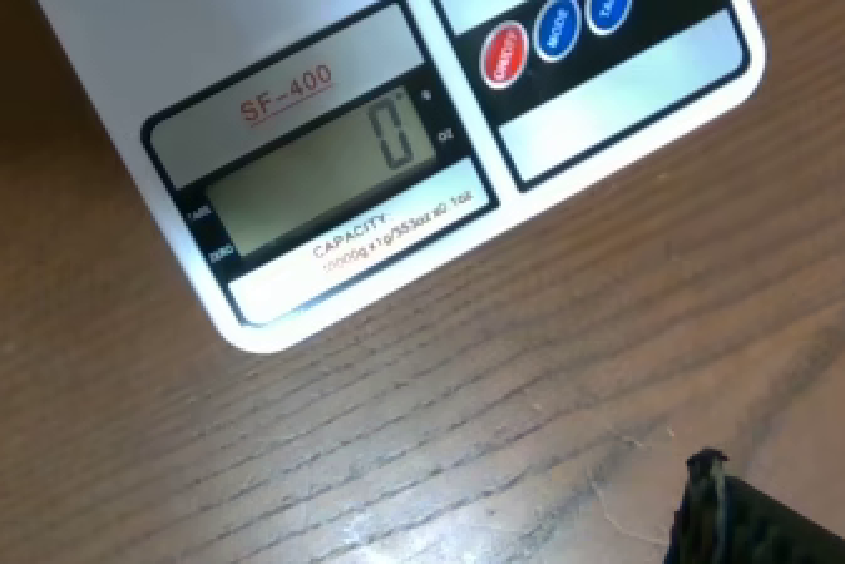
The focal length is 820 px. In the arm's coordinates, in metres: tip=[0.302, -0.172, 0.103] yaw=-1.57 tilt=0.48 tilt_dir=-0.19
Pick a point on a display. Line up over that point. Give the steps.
Display: at (369, 146)
Where the gripper would land: (269, 370)
Gap right in the picture ≈ 0.022 m
Gap up in the picture ≈ 0.055 m
Picture right, in the arm's axes = (cos(yaw), sin(yaw)) = (cos(-1.57), sin(-1.57)) = (0.001, -1.000)
Picture up, in the arm's axes = (-sin(yaw), cos(yaw)) = (1.000, 0.001)
Move = gap right * picture right + gap up * picture up = 0.022 * (0.001, -1.000) + 0.055 * (1.000, 0.001) = (0.055, -0.022) m
Target = tip + move = (0.302, -0.172) + (0.055, -0.022) = (0.357, -0.194) m
Length of the move = sqrt(0.055^2 + (-0.022)^2) = 0.059 m
Lined up already (within 0.02 m)? 0.059 >= 0.02, so no
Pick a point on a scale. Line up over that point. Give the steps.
Scale: at (374, 78)
Where the gripper would land: (269, 370)
Gap right in the picture ≈ 0.023 m
Gap up in the picture ≈ 0.071 m
Picture right, in the arm's axes = (cos(yaw), sin(yaw)) = (cos(-1.57), sin(-1.57)) = (0.001, -1.000)
Picture up, in the arm's axes = (-sin(yaw), cos(yaw)) = (1.000, 0.001)
Move = gap right * picture right + gap up * picture up = 0.023 * (0.001, -1.000) + 0.071 * (1.000, 0.001) = (0.071, -0.023) m
Target = tip + move = (0.302, -0.172) + (0.071, -0.023) = (0.373, -0.195) m
Length of the move = sqrt(0.071^2 + (-0.023)^2) = 0.075 m
Lined up already (within 0.02 m)? 0.075 >= 0.02, so no
